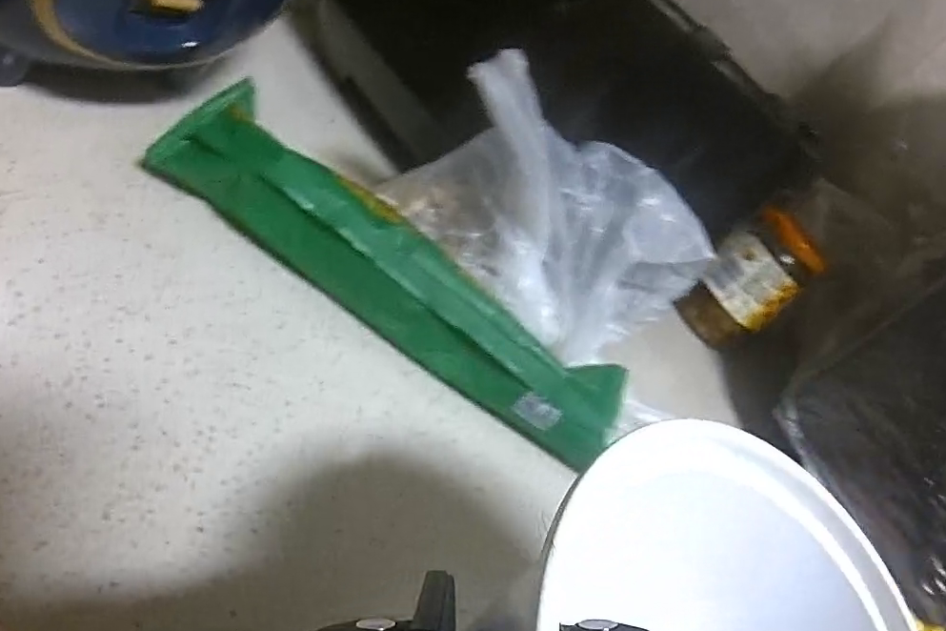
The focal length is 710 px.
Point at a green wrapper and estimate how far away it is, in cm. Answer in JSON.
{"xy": [380, 267], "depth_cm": 27.5}
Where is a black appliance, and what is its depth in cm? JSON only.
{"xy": [572, 57], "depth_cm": 30.4}
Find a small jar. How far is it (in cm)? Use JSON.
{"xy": [752, 277], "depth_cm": 50.1}
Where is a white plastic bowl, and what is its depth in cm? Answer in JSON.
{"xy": [705, 556], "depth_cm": 18.9}
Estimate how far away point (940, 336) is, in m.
0.384
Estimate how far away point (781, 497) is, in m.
0.180
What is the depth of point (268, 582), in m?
0.201
